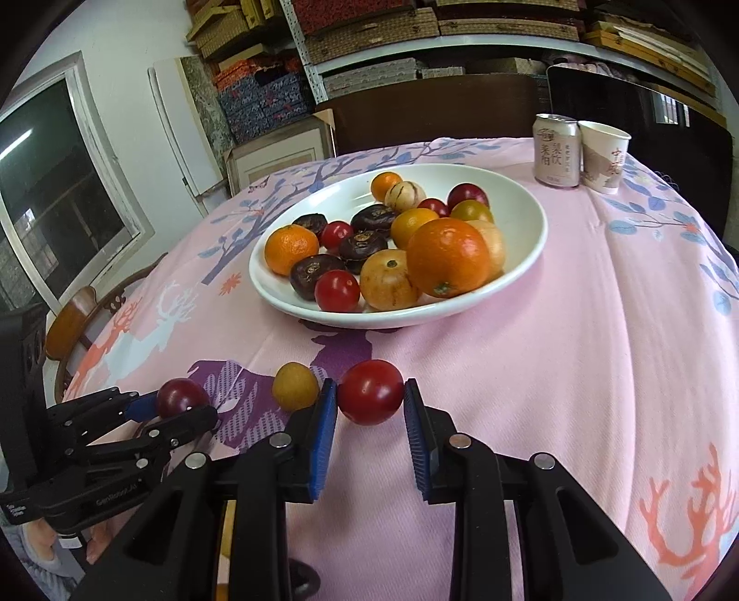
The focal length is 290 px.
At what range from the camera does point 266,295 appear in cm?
18.0

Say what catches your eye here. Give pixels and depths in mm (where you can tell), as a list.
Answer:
- red tomato [371,391]: 113 mm
- drink can [557,150]: 239 mm
- paper cup [603,156]

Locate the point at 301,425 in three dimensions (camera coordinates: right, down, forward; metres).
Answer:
(-0.023, 0.036, 0.086)

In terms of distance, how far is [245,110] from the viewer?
109.5 centimetres

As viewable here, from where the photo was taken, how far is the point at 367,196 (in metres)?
0.314

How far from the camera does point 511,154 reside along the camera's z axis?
36.5 cm

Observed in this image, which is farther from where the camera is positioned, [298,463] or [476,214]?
[476,214]

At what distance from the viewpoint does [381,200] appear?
0.294 m

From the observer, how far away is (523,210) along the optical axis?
8.13 inches

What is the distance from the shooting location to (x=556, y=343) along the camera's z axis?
14.3 centimetres

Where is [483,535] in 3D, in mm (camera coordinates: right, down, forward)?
(22, 44, 41)

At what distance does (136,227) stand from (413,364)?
4.748 feet

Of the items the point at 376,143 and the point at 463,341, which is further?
the point at 376,143

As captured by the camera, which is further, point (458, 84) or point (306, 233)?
point (458, 84)

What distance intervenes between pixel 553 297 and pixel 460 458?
14.9 centimetres

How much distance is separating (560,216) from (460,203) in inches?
5.03

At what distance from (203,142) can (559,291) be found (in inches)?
64.04

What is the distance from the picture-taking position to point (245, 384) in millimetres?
183
